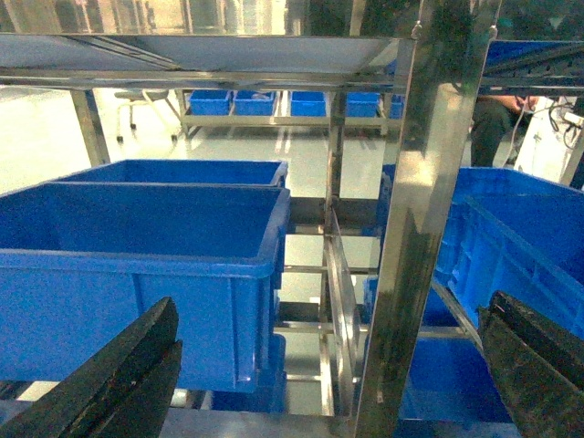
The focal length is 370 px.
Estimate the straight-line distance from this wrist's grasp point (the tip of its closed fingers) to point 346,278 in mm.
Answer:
585

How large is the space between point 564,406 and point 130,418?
90 millimetres

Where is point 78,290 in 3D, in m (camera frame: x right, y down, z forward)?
(-0.229, 0.066, 0.380)

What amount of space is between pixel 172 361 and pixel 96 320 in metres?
0.358

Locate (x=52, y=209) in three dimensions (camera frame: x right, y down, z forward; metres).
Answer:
(-0.468, -0.034, 0.694)

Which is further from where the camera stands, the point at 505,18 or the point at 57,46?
the point at 57,46

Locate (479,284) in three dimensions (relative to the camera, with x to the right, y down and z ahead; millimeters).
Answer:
(260, 83, 531)

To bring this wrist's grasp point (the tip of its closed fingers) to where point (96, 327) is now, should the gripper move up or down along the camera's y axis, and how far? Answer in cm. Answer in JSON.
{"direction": "down", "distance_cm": 8.6}

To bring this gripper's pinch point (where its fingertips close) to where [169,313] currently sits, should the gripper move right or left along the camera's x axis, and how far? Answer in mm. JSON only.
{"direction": "left", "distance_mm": 42}

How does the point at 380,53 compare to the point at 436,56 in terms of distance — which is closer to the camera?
the point at 436,56

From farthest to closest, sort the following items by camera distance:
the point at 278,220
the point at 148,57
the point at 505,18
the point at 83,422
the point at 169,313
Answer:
the point at 278,220 > the point at 148,57 > the point at 505,18 > the point at 169,313 > the point at 83,422

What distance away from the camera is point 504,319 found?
9.4 cm

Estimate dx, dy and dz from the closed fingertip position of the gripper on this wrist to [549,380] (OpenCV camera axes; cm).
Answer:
(4.5, 1.1, -2.2)

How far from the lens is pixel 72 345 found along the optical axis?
1.350 feet

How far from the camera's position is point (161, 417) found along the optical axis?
0.291 ft

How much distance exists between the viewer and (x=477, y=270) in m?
0.534

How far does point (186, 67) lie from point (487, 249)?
45.7 centimetres

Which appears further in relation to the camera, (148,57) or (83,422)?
(148,57)

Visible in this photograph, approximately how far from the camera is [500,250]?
0.468 metres

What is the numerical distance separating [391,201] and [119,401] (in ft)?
0.610

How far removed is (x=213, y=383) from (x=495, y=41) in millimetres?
409

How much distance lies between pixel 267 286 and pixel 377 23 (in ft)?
0.933

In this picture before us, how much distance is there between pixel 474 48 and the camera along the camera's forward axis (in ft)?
0.581

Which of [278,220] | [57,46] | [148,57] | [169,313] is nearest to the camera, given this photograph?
[169,313]

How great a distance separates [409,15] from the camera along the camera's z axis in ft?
0.557

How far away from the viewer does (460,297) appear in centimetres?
59.0

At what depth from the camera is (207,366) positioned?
0.409m
